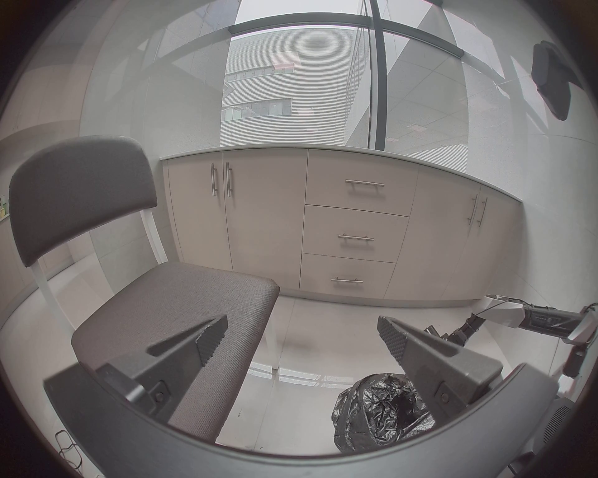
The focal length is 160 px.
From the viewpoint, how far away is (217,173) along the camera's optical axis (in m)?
0.636

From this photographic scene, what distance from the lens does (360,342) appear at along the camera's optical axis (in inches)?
25.22

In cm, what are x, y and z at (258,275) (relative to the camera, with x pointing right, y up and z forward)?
(-21.0, -18.8, 82.4)

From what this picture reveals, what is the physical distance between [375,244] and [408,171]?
33.3 centimetres

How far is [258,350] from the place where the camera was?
600 mm

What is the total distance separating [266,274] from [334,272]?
0.346 metres

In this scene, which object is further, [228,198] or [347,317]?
[347,317]

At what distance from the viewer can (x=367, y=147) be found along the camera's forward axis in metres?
0.948

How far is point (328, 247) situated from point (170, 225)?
88.8 centimetres

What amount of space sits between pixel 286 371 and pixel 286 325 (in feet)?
0.767

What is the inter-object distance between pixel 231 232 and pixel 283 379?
2.214 ft

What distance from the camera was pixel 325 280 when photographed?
77.2 centimetres

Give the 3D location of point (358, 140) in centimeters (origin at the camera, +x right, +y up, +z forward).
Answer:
(39.8, 65.9, 93.6)

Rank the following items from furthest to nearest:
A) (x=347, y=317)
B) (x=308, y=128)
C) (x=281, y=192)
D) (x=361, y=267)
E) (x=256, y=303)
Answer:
(x=308, y=128) → (x=347, y=317) → (x=361, y=267) → (x=281, y=192) → (x=256, y=303)

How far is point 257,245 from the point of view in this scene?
752 mm

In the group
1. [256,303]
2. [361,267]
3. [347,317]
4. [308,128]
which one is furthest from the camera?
[308,128]

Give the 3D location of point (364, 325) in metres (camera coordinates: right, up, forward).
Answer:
(0.337, -0.441, 0.730)

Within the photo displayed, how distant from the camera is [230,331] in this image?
22.1 cm

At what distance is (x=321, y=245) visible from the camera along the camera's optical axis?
2.310 ft

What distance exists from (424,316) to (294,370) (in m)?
0.803

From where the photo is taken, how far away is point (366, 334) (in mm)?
682

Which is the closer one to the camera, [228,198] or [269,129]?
[228,198]

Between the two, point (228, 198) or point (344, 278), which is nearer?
point (228, 198)
